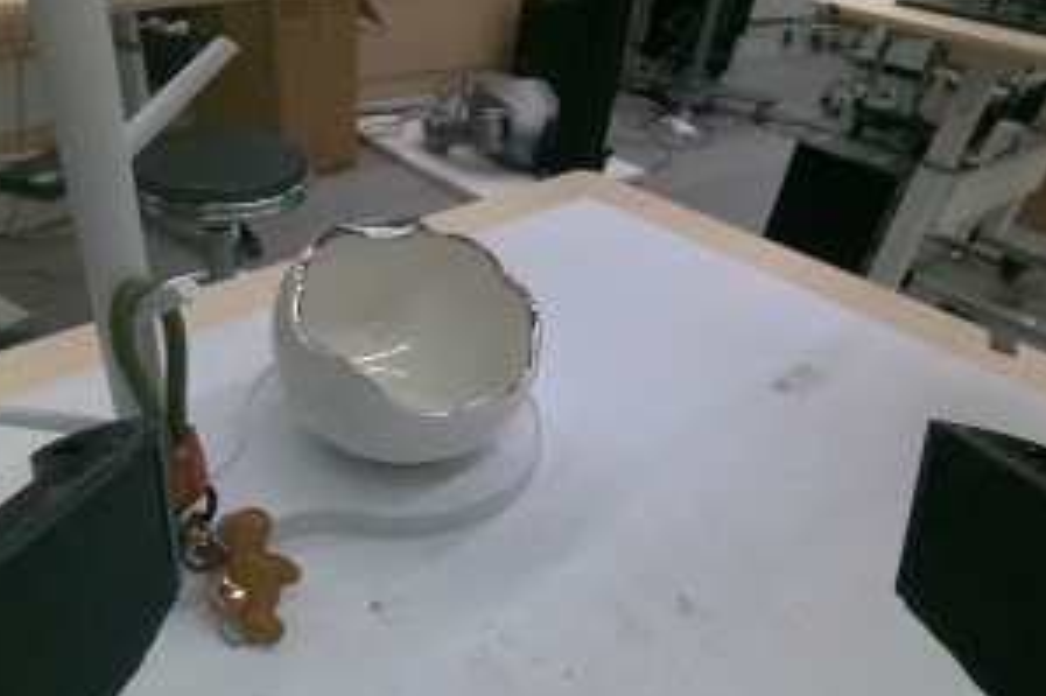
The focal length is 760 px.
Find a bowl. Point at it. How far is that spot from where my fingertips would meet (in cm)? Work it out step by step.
Where the fingertips would meet: pixel (526, 456), depth: about 11.4 cm
Bowl: pixel (407, 316), depth: about 42.5 cm
Ahead = object depth - fingertip depth = 42.5 - 11.4 = 31.1 cm
Right of the fingertips: about -4.0 cm
Down from the fingertips: about -5.7 cm
Total distance = sqrt(ahead^2 + right^2 + down^2) = sqrt(31.1^2 + (-4.0)^2 + (-5.7)^2) = 31.9 cm
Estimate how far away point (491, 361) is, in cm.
40.2
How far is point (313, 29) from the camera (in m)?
2.183
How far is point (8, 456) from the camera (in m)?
0.392
